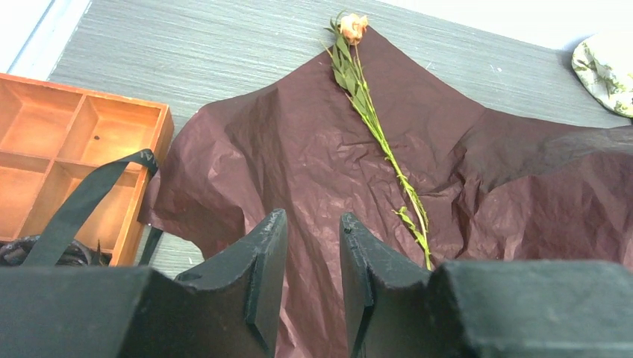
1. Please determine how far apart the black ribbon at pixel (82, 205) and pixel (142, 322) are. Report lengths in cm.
32.1
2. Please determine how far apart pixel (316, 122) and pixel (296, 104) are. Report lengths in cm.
4.0
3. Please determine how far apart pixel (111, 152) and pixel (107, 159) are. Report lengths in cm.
1.0
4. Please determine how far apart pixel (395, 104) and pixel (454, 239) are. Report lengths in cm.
23.0
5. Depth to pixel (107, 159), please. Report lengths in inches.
14.8
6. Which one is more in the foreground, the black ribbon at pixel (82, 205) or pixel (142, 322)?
pixel (142, 322)
